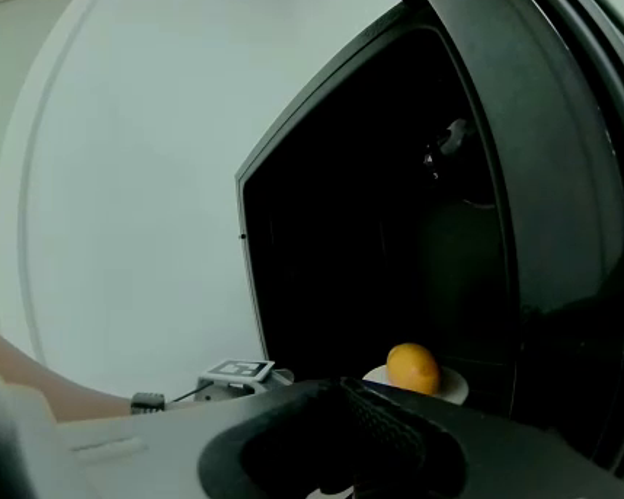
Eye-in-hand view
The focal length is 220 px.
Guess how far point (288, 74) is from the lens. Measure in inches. It's 30.9 inches away.
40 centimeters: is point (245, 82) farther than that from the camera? yes
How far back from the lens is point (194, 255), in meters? Around 0.547 meters.
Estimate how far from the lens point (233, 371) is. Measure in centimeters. It's 19.9 centimeters away.
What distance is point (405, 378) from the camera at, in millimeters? Around 240 millimeters.
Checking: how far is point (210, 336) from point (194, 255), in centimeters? Looks like 21.5 centimeters.
